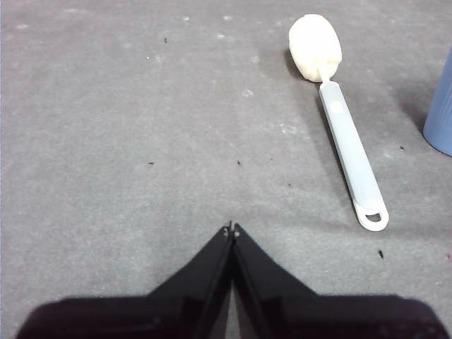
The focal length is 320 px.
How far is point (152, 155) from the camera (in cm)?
27.2
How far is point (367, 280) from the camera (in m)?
0.195
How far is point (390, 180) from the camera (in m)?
0.257
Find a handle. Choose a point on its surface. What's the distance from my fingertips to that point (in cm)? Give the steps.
Where the fingertips would meet: at (233, 247), depth ≈ 12.3 cm
Handle: at (363, 186), depth ≈ 23.4 cm
Ahead = object depth - fingertip depth = 23.4 - 12.3 = 11.1 cm
Right of the fingertips ≈ 9.5 cm
Down from the fingertips ≈ -1.7 cm
Total distance = sqrt(ahead^2 + right^2 + down^2) = sqrt(11.1^2 + 9.5^2 + (-1.7)^2) = 14.7 cm
